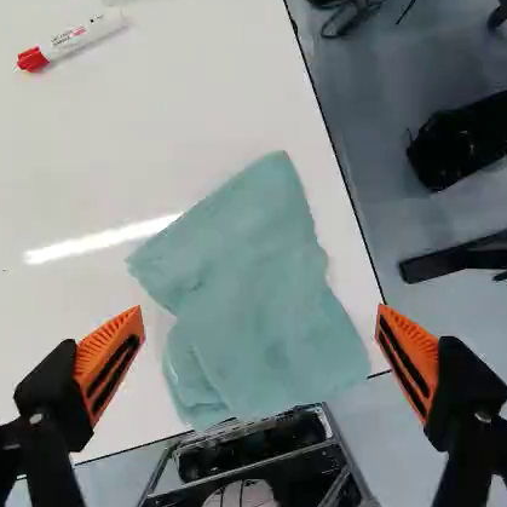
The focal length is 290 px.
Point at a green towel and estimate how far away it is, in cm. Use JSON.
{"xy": [264, 343], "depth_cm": 27.2}
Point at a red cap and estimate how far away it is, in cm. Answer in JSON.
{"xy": [33, 61], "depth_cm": 29.9}
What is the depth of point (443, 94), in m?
1.12
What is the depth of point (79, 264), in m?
0.30
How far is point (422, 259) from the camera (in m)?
1.04
